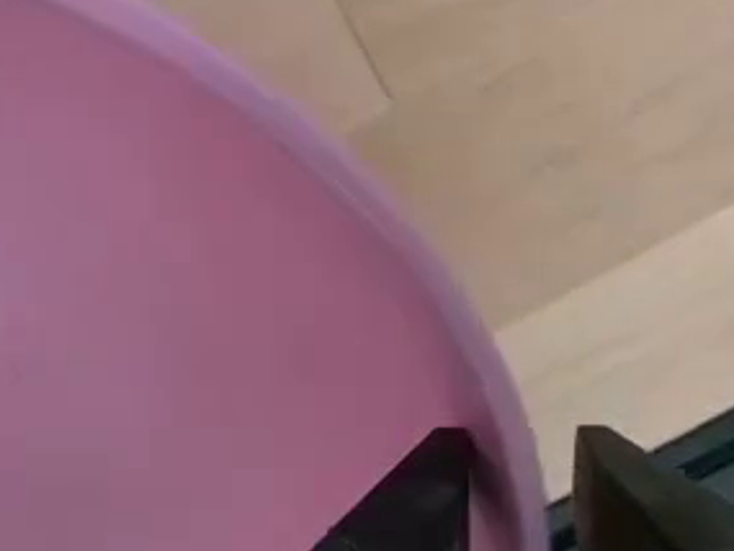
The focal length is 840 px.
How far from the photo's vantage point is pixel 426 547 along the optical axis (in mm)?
71

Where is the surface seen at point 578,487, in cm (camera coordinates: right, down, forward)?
(2.5, 2.5, 9.5)

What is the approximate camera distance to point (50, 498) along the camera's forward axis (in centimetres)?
15.9

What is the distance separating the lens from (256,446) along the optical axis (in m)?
0.147

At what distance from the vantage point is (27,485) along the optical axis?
0.159m

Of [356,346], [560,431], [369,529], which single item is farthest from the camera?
[560,431]

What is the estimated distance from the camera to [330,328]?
5.20 inches

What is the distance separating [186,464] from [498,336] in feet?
0.211

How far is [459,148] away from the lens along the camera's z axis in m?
0.151

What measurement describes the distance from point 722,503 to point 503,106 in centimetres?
8.9

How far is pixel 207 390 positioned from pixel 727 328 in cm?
10.8

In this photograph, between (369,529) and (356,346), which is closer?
(369,529)

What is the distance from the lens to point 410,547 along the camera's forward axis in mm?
70

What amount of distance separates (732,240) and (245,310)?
9.9 cm

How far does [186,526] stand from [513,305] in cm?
7.5

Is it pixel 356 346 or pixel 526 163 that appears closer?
pixel 356 346

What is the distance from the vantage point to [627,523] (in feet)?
0.259

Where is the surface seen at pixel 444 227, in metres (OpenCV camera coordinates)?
(0.015, -0.009, 0.156)

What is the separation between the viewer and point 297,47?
5.57 inches

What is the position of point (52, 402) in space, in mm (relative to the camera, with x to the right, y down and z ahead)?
(-56, 23, 154)

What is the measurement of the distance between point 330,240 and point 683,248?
0.080 m

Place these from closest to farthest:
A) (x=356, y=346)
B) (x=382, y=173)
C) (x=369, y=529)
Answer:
(x=369, y=529)
(x=356, y=346)
(x=382, y=173)
